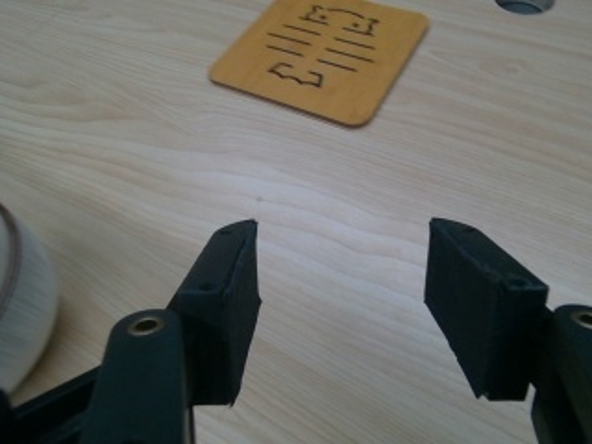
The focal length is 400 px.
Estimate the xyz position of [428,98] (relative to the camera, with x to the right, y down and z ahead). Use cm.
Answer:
(9.7, -9.0, 28.9)

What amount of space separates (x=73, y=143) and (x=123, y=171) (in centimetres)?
5.5

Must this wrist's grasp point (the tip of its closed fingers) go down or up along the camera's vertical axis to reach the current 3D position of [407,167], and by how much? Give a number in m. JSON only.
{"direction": "up", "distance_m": 0.042}

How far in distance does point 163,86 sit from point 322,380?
256 millimetres

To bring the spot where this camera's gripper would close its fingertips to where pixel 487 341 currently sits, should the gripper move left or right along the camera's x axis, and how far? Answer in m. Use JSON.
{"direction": "right", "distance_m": 0.022}

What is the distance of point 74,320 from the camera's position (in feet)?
0.752

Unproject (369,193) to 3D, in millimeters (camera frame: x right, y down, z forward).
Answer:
(46, -18, 253)

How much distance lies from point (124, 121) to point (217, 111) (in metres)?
0.072

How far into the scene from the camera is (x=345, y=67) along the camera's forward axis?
30.9 cm

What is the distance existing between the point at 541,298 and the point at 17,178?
0.333m

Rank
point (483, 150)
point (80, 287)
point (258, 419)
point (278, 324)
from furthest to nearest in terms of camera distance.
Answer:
point (483, 150) → point (80, 287) → point (278, 324) → point (258, 419)

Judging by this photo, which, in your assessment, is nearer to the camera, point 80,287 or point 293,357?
point 293,357

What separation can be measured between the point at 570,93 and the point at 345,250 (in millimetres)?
204

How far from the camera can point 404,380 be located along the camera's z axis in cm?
19.5

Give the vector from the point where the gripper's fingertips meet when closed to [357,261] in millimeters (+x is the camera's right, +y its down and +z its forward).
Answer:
(23, 16, 118)

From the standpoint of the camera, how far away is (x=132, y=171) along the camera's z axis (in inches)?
11.12

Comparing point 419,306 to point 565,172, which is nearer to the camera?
point 419,306

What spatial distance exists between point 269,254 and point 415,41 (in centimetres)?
21.3

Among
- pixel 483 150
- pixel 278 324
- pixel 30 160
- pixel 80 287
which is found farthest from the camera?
pixel 30 160

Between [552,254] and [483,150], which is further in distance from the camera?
[483,150]

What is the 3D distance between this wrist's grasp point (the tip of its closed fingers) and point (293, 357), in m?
0.114

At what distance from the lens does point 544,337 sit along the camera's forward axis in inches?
2.66

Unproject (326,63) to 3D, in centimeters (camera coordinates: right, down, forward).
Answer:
(2.4, -12.4, 31.4)

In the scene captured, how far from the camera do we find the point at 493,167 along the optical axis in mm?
253

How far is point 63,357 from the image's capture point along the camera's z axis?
21.9 cm

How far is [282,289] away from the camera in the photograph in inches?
8.89

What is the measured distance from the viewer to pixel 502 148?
10.22 inches
